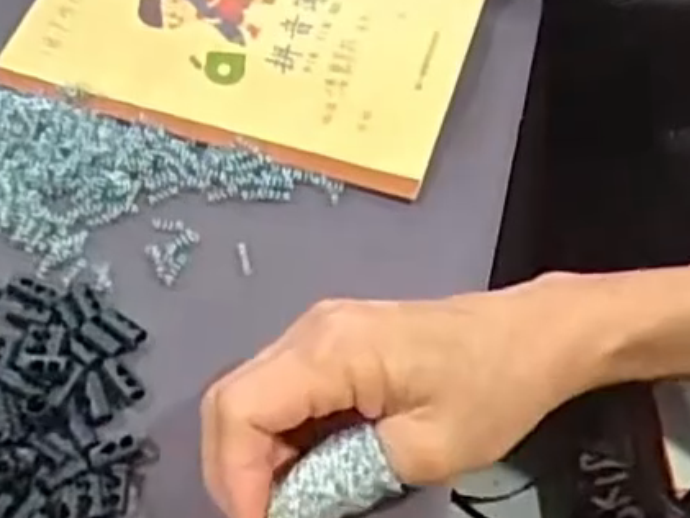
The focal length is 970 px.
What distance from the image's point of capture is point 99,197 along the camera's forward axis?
408 mm

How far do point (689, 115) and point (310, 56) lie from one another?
20.9 cm

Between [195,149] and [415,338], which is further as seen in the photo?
[195,149]

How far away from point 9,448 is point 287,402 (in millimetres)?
113

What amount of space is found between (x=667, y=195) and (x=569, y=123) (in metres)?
0.08

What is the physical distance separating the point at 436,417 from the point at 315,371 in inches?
1.52

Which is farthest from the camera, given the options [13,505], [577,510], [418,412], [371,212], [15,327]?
[577,510]

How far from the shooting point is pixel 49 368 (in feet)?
1.16

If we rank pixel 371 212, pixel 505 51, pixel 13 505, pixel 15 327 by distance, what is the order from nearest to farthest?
pixel 13 505, pixel 15 327, pixel 371 212, pixel 505 51

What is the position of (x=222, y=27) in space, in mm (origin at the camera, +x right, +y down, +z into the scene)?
(-60, -112, 455)

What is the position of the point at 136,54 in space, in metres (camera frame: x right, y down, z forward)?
(-0.100, -0.098, 0.452)

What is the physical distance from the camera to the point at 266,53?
44.8cm

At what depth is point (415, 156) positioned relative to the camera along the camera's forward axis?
42.3 cm

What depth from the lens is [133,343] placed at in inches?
14.59

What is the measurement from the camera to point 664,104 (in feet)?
1.68

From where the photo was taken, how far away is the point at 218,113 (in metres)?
0.43

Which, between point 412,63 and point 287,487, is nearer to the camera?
point 287,487

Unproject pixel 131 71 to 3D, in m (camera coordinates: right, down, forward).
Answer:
(-0.101, -0.089, 0.446)

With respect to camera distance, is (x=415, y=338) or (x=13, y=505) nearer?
(x=415, y=338)

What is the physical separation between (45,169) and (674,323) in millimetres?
257

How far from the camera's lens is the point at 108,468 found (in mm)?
342

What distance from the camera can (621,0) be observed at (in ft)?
1.59

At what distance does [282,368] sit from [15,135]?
0.646 feet
